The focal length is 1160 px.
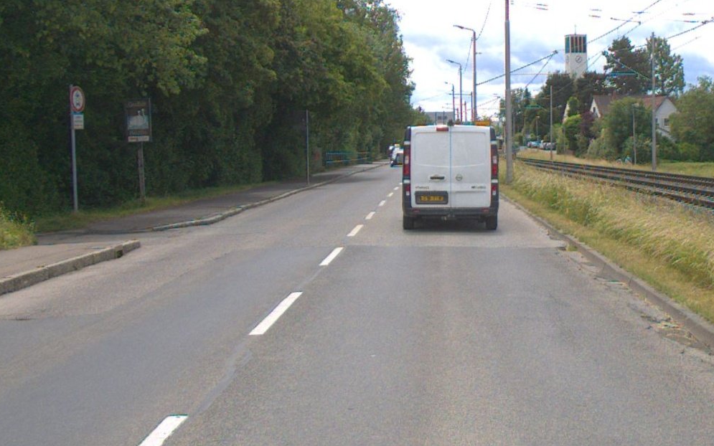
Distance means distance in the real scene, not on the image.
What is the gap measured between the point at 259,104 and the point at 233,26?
13.6 meters

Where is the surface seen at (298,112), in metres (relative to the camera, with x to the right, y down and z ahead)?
(-2.65, -4.78, 53.14)

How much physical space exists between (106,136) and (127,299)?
23519 mm

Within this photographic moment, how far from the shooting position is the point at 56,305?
43.6ft

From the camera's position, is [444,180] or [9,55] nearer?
[444,180]

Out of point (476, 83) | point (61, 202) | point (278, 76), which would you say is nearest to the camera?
point (61, 202)

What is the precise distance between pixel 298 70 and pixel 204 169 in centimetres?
550

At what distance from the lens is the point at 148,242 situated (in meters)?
22.9

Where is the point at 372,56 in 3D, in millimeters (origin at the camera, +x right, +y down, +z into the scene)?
(809, -8419, 61321)

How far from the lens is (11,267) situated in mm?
16229

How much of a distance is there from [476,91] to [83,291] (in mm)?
60531

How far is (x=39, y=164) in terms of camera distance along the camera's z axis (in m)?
31.8

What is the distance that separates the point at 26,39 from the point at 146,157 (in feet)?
35.6

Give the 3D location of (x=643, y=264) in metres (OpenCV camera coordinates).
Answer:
(3.52, 0.49, 14.09)

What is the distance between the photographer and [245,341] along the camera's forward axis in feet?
31.3

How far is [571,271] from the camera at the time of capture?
14873mm

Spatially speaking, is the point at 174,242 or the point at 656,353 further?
the point at 174,242

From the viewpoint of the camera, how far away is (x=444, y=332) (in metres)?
9.95

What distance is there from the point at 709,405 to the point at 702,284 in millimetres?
5223

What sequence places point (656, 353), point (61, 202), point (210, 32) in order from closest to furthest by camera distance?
point (656, 353), point (61, 202), point (210, 32)

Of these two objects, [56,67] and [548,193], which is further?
[56,67]

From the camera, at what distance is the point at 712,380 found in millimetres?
7773

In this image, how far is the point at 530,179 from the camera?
32670 mm
